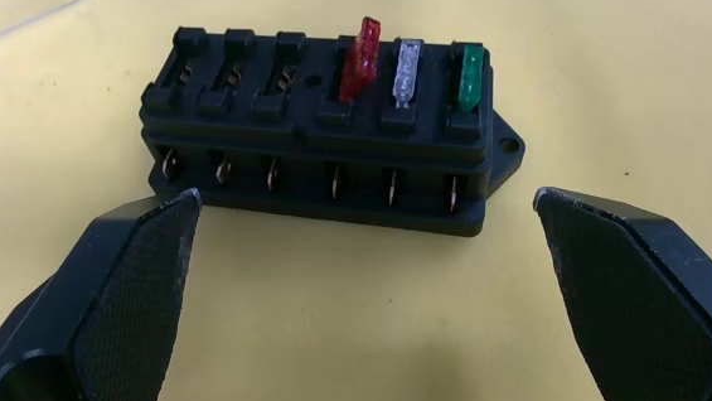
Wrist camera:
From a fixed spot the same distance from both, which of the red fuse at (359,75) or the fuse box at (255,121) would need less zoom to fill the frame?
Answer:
The fuse box.
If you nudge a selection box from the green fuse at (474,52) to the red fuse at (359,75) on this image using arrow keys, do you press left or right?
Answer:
Left.
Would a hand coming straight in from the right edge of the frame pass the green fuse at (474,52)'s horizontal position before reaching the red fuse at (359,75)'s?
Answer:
Yes.
